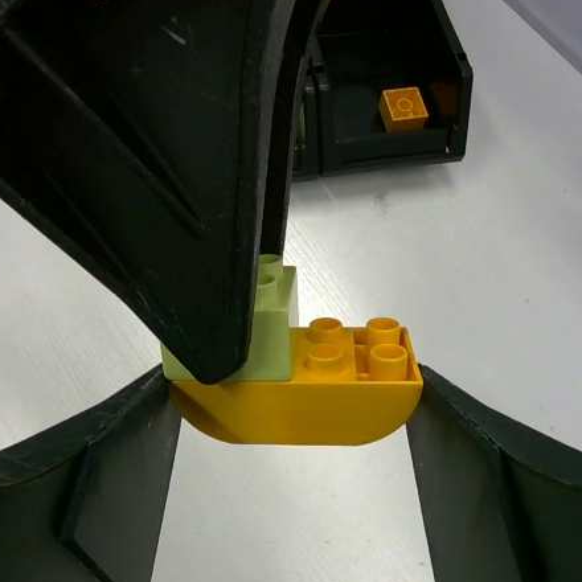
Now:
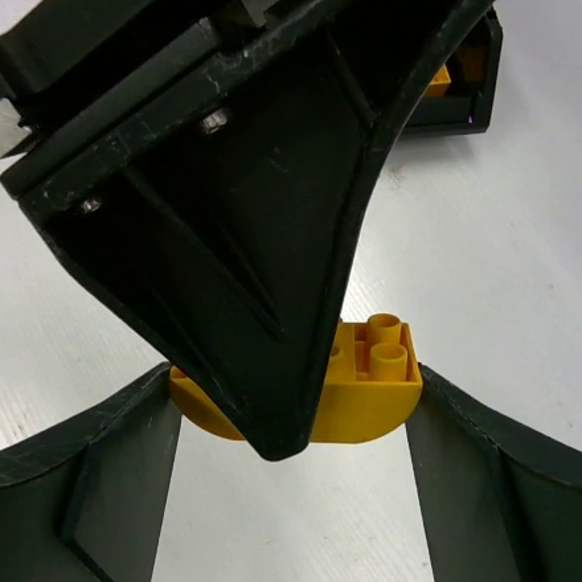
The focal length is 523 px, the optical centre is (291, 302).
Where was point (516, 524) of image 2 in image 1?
on the gripper
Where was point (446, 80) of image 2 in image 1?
[424, 114]
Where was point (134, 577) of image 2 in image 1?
on the gripper
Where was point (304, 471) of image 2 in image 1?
[305, 478]
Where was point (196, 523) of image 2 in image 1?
[204, 531]
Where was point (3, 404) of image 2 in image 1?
[18, 423]
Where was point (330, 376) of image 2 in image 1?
moved
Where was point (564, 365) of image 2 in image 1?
[543, 373]
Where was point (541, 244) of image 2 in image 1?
[517, 261]
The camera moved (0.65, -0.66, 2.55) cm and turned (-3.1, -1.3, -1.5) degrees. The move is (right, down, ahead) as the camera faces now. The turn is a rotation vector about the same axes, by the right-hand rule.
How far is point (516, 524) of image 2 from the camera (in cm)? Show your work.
Same point in image 1: it moves with the camera, so can't triangulate
Depth by eye ~ 7.2 cm
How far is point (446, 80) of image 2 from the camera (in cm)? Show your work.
Same point in image 1: (424, 114)
Lens distortion: small
Corrected for the turn = (424, 114) rotated by (3.1, 1.3, 1.5) degrees = (445, 84)
Parallax in y = 84 - 80 = 4 px, too small to triangulate
Depth by eye ~ 39.3 cm
